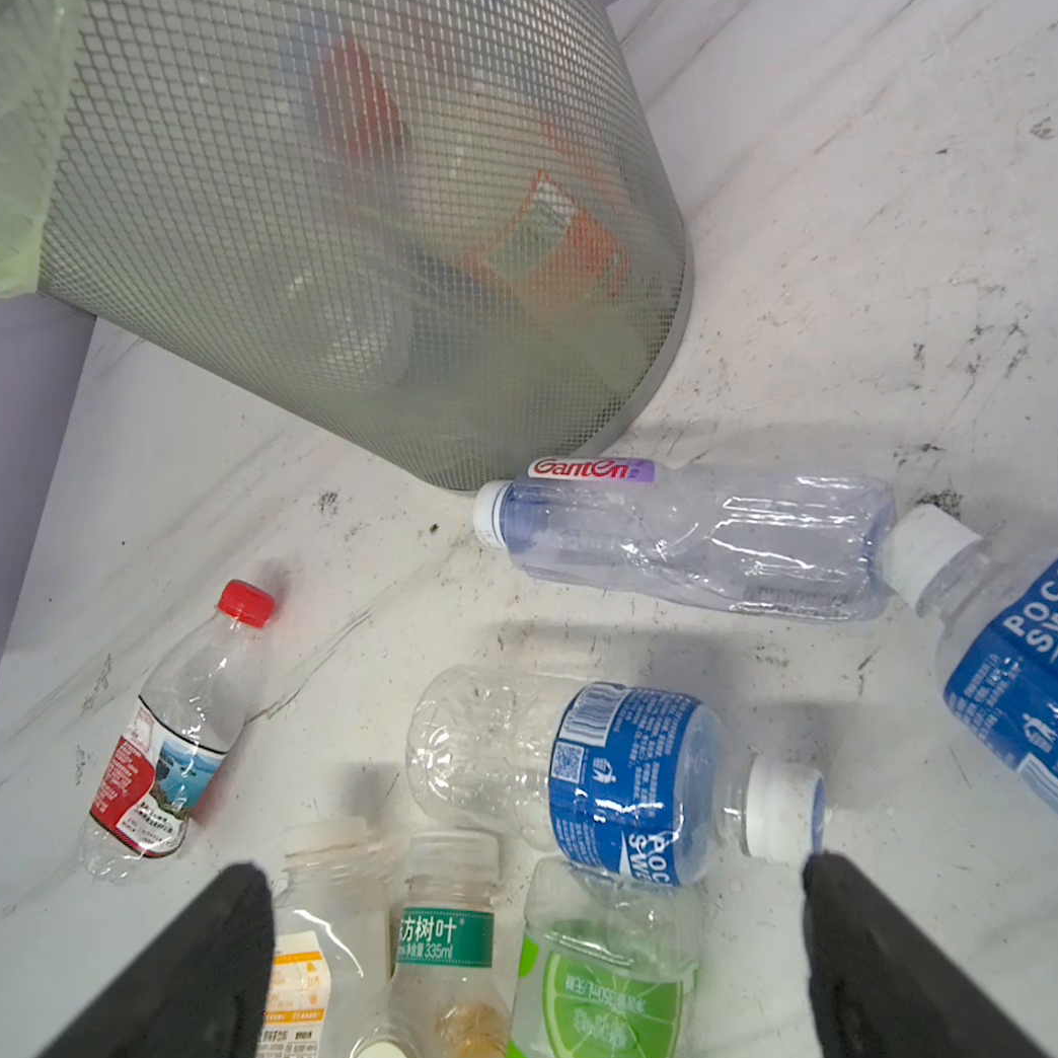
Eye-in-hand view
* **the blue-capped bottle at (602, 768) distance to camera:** 24.0 centimeters
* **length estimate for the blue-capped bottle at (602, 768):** 16.2 centimeters
